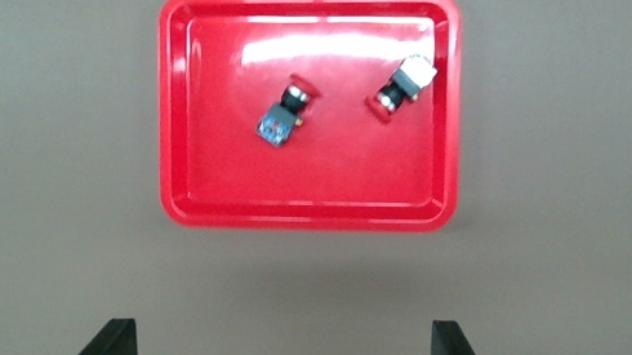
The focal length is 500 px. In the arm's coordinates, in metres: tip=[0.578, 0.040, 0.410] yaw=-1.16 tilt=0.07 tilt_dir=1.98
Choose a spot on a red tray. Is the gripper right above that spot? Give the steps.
Red tray: pixel (348, 169)
Going straight down, the gripper lands at: (335, 163)
Offset right in the picture ≈ 0.014 m
Offset up in the picture ≈ -0.007 m
Picture right, in the arm's axes = (cos(yaw), sin(yaw)) = (cos(-1.16), sin(-1.16)) = (0.399, -0.917)
Picture up, in the arm's axes = (-sin(yaw), cos(yaw)) = (0.917, 0.399)
Move = offset right × picture right + offset up × picture up = 0.014 × (0.399, -0.917) + (-0.007) × (0.917, 0.399) = (-0.001, -0.016) m
Target = tip + move = (0.578, 0.040) + (-0.001, -0.016) = (0.577, 0.024) m
Distance to move = √((-0.001)² + (-0.016)²) = 0.016 m
Lined up (within 0.02 m)? 0.016 < 0.02, so yes
